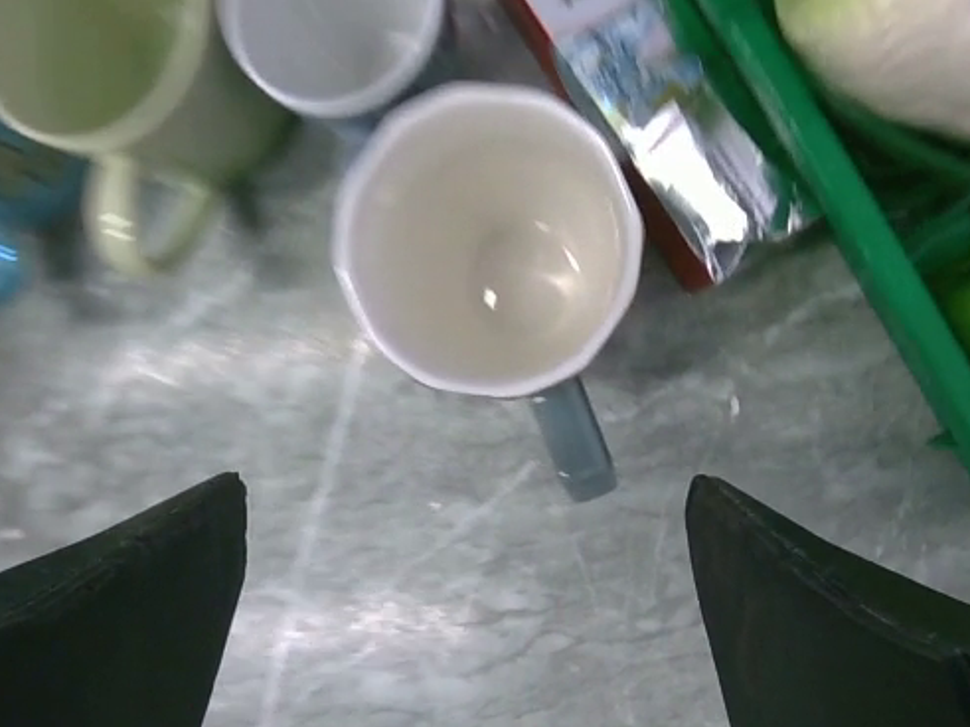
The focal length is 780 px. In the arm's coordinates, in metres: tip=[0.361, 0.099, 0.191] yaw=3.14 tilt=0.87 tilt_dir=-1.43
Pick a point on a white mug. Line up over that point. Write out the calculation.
White mug: at (488, 236)
Where the gripper would land: (555, 437)
Offset right in the image ~ -0.026 m
Offset up in the image ~ 0.082 m
Image right, in the arm's axes = (cos(yaw), sin(yaw)) = (cos(3.14), sin(3.14)) = (-1.000, 0.002)
Image up, in the arm's axes = (-sin(yaw), cos(yaw)) = (-0.002, -1.000)
Move = offset right * image right + offset up * image up = -0.026 * (-1.000, 0.002) + 0.082 * (-0.002, -1.000) = (0.026, -0.082) m
New position = tip + move = (0.361, 0.099) + (0.026, -0.082) = (0.387, 0.017) m
Distance to move = sqrt(0.026**2 + (-0.082)**2) = 0.086 m
Lined up to begin with (within 0.02 m)? 0.086 >= 0.02, so no
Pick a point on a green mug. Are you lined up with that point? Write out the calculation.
Green mug: at (85, 28)
Where the gripper would land: (555, 437)
Offset right in the image ~ -0.172 m
Offset up in the image ~ 0.157 m
Image right, in the arm's axes = (cos(yaw), sin(yaw)) = (cos(3.14), sin(3.14)) = (-1.000, 0.002)
Image up, in the arm's axes = (-sin(yaw), cos(yaw)) = (-0.002, -1.000)
Move = offset right * image right + offset up * image up = -0.172 * (-1.000, 0.002) + 0.157 * (-0.002, -1.000) = (0.172, -0.157) m
New position = tip + move = (0.361, 0.099) + (0.172, -0.157) = (0.533, -0.058) m
Distance to move = sqrt(0.172**2 + (-0.157)**2) = 0.233 m
Lined up (within 0.02 m)? 0.233 >= 0.02, so no
